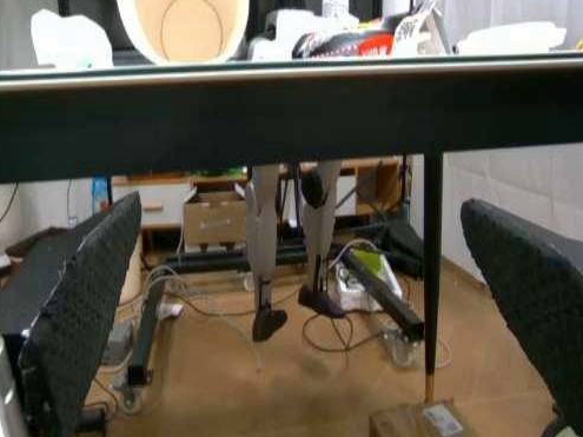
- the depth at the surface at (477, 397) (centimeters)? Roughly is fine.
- 132 cm
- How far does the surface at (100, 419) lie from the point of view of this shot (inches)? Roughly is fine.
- 46 in
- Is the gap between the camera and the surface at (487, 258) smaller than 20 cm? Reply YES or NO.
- YES
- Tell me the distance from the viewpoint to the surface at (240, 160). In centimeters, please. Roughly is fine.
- 24 cm
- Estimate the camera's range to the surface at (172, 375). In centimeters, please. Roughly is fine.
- 139 cm
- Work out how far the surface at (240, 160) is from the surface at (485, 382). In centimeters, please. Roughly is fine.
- 143 cm
